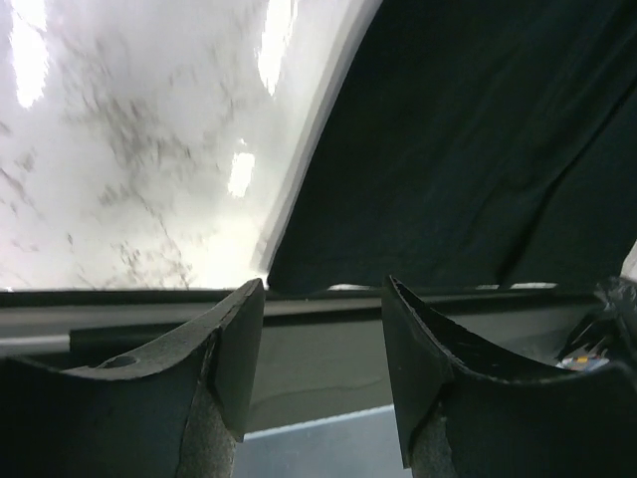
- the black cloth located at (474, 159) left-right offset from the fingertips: Right 0.080 m
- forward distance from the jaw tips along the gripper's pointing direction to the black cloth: 0.081 m
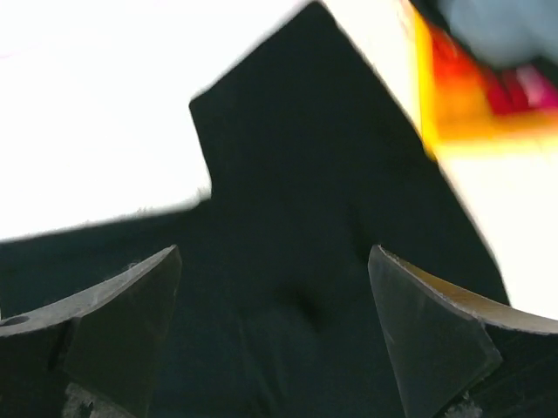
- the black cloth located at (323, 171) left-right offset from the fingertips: Right 0.051 m
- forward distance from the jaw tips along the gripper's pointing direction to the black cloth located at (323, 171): 0.183 m
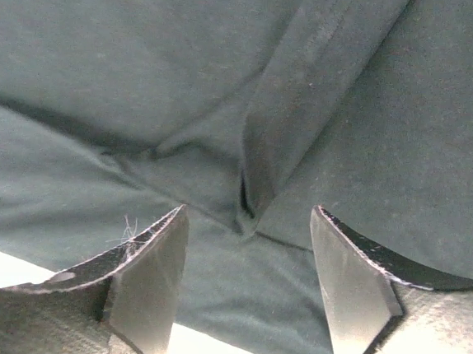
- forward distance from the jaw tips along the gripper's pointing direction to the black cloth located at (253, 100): 0.065 m
